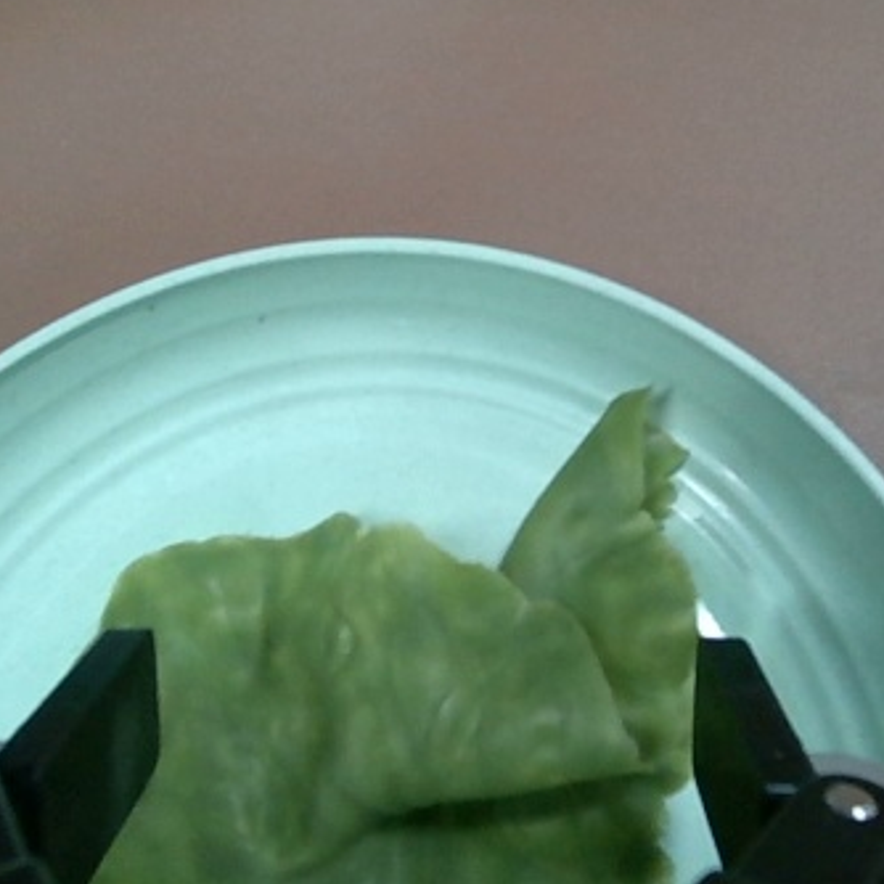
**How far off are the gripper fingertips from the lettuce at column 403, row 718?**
Approximately 1.1cm

